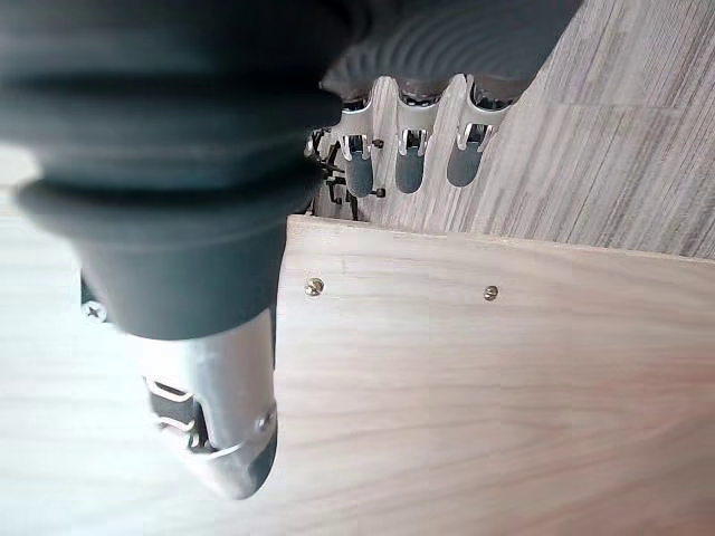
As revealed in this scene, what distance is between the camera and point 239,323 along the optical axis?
0.232 feet

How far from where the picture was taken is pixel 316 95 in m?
0.06

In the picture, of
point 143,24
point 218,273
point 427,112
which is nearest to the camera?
point 143,24

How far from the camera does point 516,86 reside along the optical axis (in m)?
0.11

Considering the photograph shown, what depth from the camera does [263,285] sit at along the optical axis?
71 mm

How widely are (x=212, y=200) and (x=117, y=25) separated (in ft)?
0.07

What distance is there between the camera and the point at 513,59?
8.3cm

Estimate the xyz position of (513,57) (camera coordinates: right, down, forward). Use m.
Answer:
(0.040, -0.052, 0.081)

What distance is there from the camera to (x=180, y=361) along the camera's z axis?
0.07 metres

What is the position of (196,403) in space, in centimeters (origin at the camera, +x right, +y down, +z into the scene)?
(-3.1, 2.5, 7.6)

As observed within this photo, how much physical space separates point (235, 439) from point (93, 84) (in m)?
0.07

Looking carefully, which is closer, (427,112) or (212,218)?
(212,218)

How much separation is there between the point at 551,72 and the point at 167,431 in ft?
3.80

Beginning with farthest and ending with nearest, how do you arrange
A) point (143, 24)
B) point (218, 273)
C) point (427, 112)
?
point (427, 112) > point (218, 273) > point (143, 24)

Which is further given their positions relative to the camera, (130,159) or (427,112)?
(427,112)

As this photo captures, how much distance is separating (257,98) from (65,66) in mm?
23

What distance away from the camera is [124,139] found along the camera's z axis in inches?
1.86

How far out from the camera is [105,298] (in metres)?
0.07

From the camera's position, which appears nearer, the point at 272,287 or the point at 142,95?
the point at 142,95

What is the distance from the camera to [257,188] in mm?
58

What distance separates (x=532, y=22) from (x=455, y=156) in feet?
0.39

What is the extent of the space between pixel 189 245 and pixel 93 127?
1.9cm

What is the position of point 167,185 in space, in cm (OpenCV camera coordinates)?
(-2.6, -1.5, 5.3)
